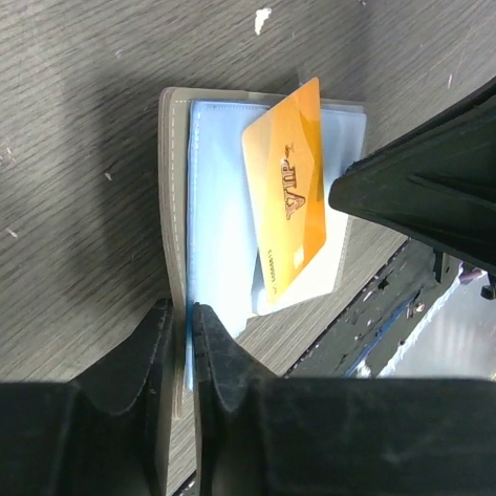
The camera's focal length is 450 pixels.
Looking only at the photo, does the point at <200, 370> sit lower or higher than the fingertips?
The point at <200, 370> is lower in the photo.
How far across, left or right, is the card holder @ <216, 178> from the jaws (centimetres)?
1.3 cm to the right, more or less.
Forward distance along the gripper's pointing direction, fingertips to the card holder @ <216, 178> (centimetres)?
4.3 cm ahead.
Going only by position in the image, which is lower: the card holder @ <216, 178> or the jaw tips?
The jaw tips are lower in the image.
